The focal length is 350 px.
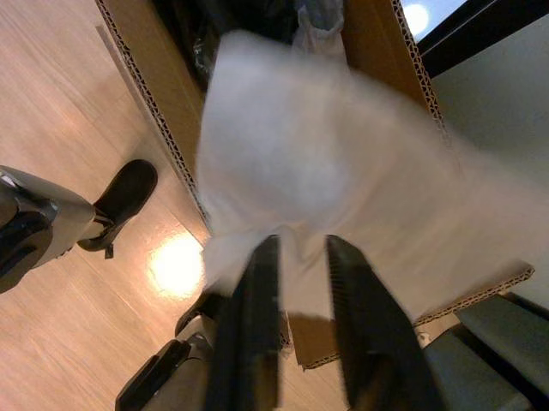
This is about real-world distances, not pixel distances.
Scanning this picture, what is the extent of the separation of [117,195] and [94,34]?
28.4 centimetres

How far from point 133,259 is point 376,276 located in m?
0.640

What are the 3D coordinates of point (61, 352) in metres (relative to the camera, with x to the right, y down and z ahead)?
(-0.403, 0.285, 0.658)

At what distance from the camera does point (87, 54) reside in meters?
0.599

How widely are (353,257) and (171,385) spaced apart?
0.291m

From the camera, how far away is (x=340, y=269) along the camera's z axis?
0.088 m

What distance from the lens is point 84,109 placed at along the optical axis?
60.9 cm

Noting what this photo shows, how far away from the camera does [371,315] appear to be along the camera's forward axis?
0.243 ft

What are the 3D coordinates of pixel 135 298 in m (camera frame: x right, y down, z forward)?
(-0.259, 0.181, 0.652)

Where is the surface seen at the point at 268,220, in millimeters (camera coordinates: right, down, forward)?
(-2, 7, 123)

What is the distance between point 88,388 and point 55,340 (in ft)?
0.376

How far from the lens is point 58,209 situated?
0.375 metres

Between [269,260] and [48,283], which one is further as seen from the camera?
[48,283]

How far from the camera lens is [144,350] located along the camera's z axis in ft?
2.181

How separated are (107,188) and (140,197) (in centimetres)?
5.3

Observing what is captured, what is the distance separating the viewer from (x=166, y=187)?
638mm

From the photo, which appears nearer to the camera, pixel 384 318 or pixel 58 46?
pixel 384 318

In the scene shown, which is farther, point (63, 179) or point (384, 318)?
point (63, 179)

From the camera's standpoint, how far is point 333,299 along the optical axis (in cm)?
9.1

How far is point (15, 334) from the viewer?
64.8 cm

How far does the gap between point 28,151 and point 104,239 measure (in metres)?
0.238
